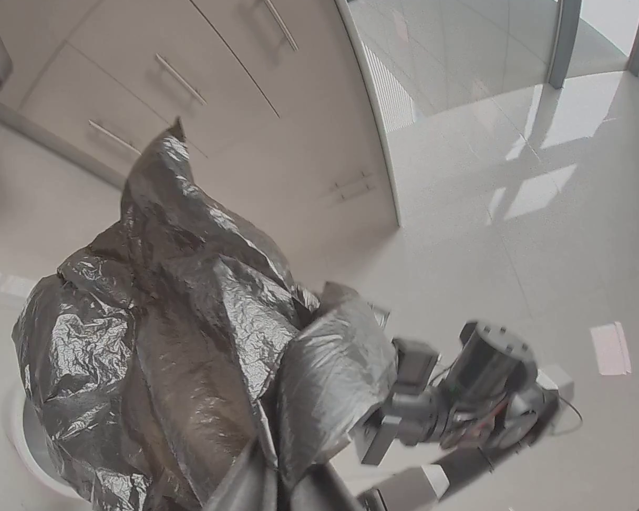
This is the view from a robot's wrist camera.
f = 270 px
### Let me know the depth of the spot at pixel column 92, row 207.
59.9 centimeters

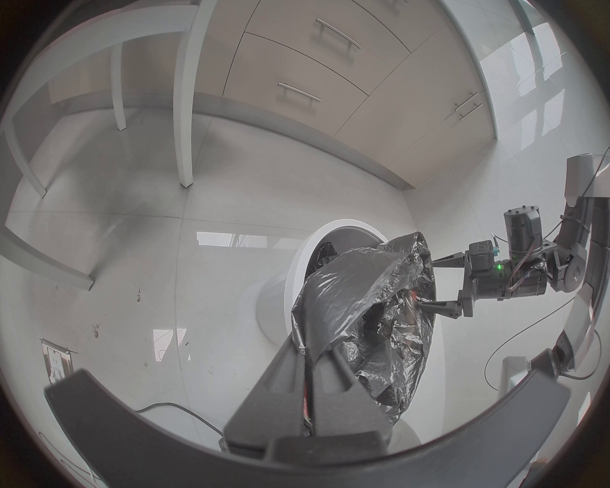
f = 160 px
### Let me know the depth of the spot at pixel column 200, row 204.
36.0 centimeters

